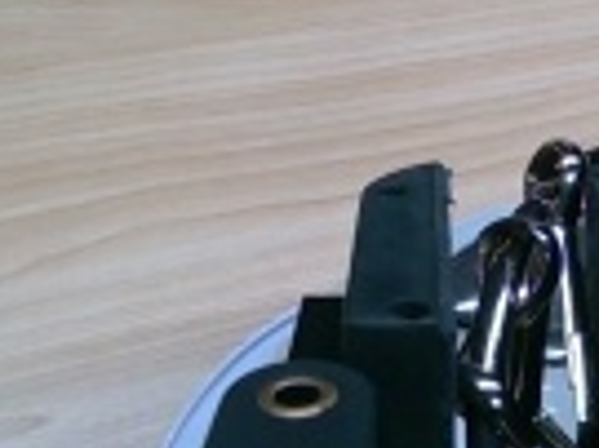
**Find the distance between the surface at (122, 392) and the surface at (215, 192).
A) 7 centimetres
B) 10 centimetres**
A

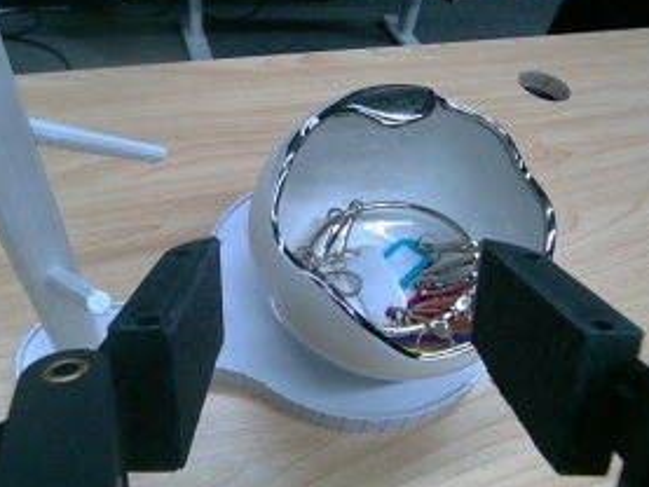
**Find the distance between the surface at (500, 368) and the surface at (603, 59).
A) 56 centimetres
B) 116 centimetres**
A

